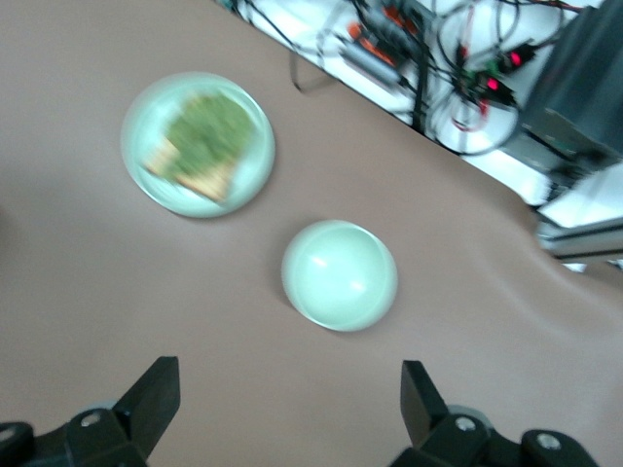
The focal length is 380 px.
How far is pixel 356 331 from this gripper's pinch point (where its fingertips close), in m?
0.373

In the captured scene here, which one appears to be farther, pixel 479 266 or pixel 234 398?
pixel 479 266

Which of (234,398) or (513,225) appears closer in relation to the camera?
(234,398)

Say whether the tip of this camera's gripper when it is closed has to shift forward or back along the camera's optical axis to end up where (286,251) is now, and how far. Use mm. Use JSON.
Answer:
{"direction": "forward", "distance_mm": 369}

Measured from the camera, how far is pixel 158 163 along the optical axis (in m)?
0.515

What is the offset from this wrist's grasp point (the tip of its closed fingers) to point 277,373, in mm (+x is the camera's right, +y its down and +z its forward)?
(-39, 122, 348)

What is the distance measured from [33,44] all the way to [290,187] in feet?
1.428

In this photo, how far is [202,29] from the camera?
0.571 m

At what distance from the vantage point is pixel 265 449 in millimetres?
498

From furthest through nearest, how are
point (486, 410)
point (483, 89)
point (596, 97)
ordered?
point (483, 89), point (486, 410), point (596, 97)

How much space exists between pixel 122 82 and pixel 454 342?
24.12 inches

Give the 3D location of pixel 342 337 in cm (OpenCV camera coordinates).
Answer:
(3.8, 13.8, 52.3)

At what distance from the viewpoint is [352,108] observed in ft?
1.861

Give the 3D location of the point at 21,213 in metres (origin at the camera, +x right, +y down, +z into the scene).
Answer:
(-0.407, -0.034, 0.520)

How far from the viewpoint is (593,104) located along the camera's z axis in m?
0.436

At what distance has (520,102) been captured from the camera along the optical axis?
56.2 centimetres

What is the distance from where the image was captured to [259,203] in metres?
0.541

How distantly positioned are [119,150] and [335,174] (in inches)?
12.35

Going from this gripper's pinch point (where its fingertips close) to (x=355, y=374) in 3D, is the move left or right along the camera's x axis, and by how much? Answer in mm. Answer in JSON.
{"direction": "right", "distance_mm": 67}

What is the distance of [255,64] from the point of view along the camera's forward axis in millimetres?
568

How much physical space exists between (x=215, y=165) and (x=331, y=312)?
253 mm

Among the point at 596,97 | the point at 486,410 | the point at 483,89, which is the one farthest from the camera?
the point at 483,89

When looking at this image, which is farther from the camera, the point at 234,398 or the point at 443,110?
the point at 443,110

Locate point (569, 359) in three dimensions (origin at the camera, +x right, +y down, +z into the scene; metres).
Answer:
(0.366, 0.175, 0.536)

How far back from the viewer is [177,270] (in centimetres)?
52.2

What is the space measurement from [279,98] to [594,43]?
40.2cm

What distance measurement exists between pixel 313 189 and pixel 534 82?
0.357m
